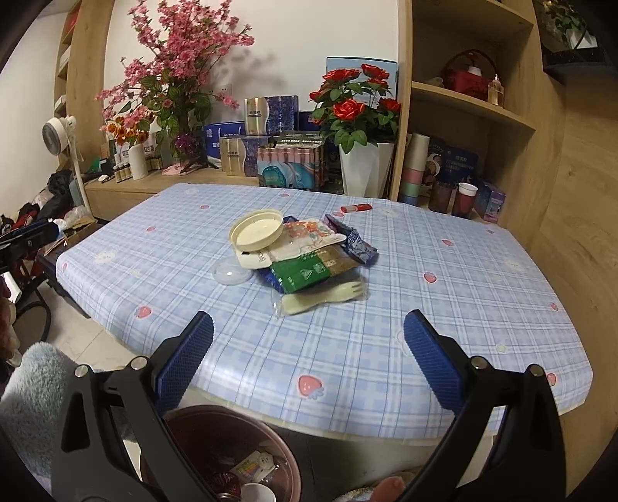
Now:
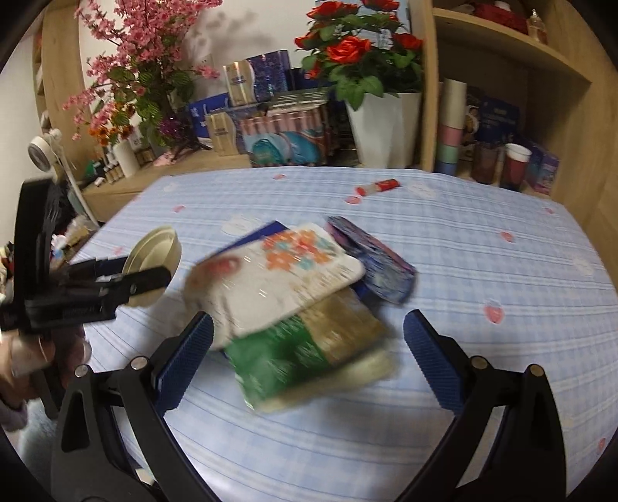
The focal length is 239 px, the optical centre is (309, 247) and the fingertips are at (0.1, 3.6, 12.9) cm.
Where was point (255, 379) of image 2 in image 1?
[289, 278]
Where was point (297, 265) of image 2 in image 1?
[308, 236]
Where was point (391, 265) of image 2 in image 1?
[363, 244]
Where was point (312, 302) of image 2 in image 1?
[319, 248]
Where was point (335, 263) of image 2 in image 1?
[330, 236]
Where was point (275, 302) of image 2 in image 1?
[298, 249]
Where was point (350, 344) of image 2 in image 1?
[341, 266]
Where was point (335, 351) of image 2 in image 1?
[333, 267]
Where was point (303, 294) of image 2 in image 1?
[313, 247]
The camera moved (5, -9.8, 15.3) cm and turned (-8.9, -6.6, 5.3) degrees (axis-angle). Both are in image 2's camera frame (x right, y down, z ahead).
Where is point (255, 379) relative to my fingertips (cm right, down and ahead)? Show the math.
Same point in image 1: (289, 278)
Lens distortion: too large to triangulate
Depth by eye: about 14.4 cm
Right of the camera: about -3.7 cm
Down from the camera: about 9.1 cm
From the fingertips = (right, down, depth) - fingertips = (-3.7, 9.1, 14.4) - (0.1, 3.6, 12.9) = (-3.8, 5.5, 1.5) cm
Between the fingers? no
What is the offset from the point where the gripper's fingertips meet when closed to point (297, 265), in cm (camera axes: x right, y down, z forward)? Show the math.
Same point in image 1: (308, 236)
Lens distortion: small
Without the rotation = (308, 236) rotated by (8.9, 6.6, -5.3) degrees = (333, 197)
Shift in y = 197 - 265 = -68 px
Pixels from centre = 197 - 247 = -50 px
Depth = (focal length * move down - pixels from centre * move ahead) / shift = (239 * (-9.8) - (-50) * 15.3) / (-68) = (-2342.2 - (-765)) / (-68) = -1577.2 / (-68) = 23.2 cm
Right of the camera = (x - centre x) * depth / focal length = (297 - 309) * 23.2 / 239 = -1.2 cm
Down from the camera = (y - centre y) * depth / focal length = (265 - 247) * 23.2 / 239 = 1.7 cm
From the fingertips = (right, down, depth) - fingertips = (-1.2, 1.7, 23.2) - (0.1, 3.6, 12.9) = (-1.3, -1.9, 10.3) cm
Between the fingers? no
